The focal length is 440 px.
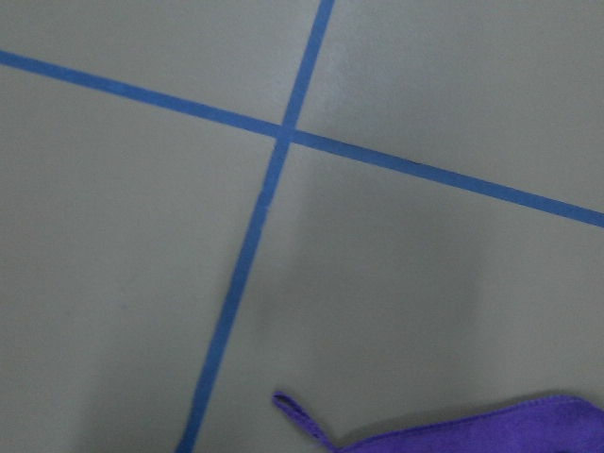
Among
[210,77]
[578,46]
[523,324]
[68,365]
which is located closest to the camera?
[68,365]

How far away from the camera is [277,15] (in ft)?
1.044

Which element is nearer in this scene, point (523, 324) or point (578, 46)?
point (523, 324)

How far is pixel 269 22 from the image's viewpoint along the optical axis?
31.7 centimetres

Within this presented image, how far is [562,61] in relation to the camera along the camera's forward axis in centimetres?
32.4

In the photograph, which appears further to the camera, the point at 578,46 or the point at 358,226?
the point at 578,46

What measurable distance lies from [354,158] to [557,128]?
15.0 cm

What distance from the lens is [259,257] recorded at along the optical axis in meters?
0.281

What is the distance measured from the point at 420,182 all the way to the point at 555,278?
109 millimetres

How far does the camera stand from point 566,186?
0.304m

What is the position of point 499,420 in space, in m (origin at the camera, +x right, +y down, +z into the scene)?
(0.121, 0.120, 0.267)

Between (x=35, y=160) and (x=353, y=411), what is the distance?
0.259 m

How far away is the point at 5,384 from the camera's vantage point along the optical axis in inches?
10.09

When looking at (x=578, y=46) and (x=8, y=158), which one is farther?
(x=578, y=46)

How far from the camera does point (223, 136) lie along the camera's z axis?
0.296 metres

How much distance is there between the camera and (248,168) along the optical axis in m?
0.293

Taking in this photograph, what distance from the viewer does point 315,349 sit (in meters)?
0.271

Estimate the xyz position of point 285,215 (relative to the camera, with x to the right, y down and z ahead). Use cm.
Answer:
(-1.2, -0.6, 28.7)

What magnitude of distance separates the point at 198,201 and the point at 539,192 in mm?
232

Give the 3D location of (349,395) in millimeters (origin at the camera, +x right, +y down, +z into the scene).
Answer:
(28, 104, 267)

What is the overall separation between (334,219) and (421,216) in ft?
0.192

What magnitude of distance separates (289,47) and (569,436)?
313 millimetres

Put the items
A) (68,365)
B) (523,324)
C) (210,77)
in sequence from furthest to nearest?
(210,77)
(523,324)
(68,365)
